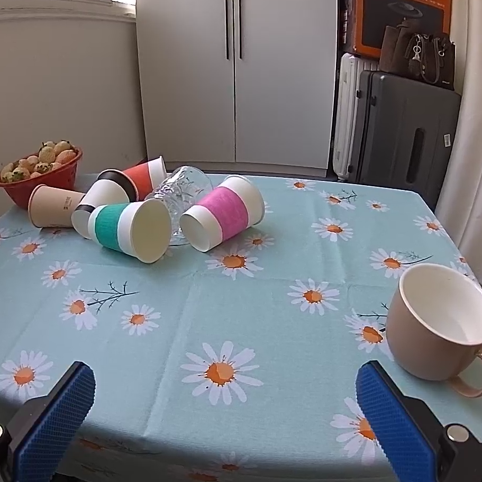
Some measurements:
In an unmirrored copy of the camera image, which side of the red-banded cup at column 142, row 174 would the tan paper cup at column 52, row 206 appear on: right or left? left
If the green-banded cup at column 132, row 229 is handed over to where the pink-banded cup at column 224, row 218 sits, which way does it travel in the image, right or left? right
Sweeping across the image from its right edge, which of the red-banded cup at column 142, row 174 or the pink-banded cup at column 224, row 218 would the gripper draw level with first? the pink-banded cup
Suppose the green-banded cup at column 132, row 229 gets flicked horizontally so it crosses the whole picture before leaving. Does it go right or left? right
